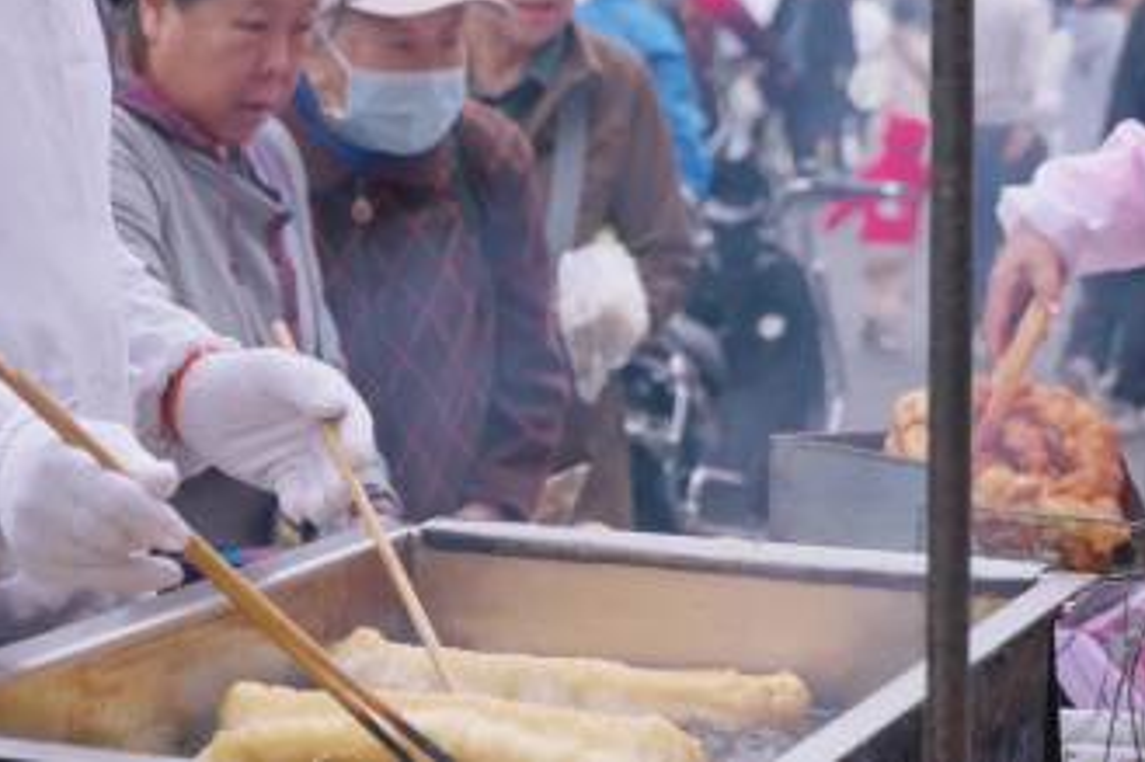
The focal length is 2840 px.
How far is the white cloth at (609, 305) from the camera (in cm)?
552.0
